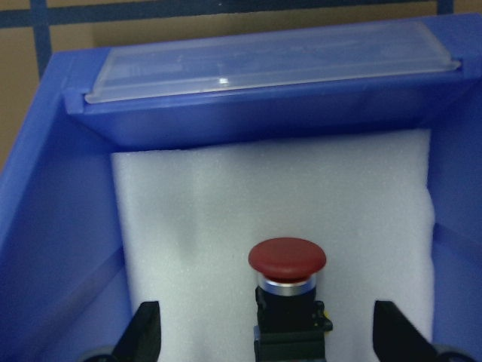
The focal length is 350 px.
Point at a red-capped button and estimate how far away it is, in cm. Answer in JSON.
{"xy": [283, 259], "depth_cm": 16.7}
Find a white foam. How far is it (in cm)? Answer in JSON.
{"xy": [350, 194], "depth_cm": 19.0}
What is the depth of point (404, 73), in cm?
14.7
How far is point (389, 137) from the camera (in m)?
0.185
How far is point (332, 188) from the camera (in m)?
0.190
